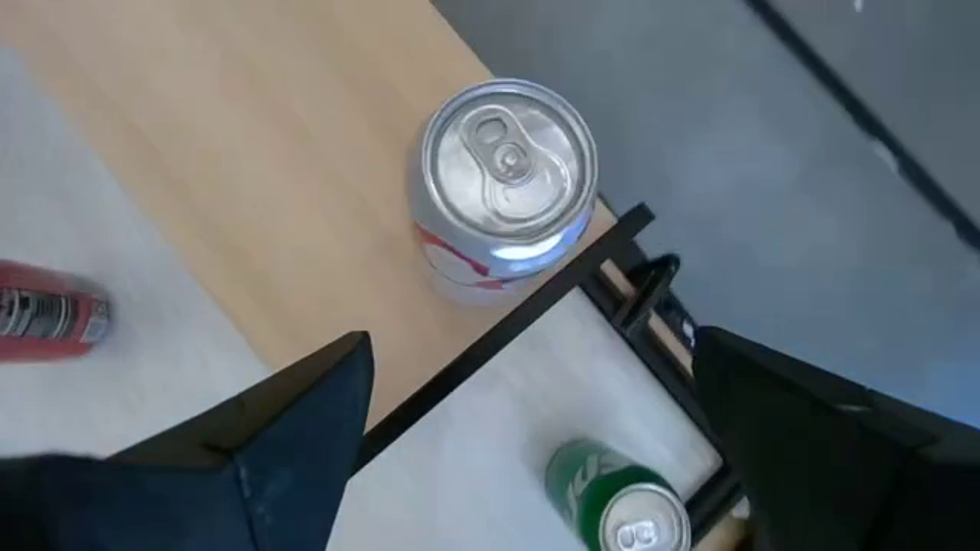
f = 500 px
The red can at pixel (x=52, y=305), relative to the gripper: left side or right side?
Left

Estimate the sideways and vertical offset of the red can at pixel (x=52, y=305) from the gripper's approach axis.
Left 287 mm, then down 74 mm

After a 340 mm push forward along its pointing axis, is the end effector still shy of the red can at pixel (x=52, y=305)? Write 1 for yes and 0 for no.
0

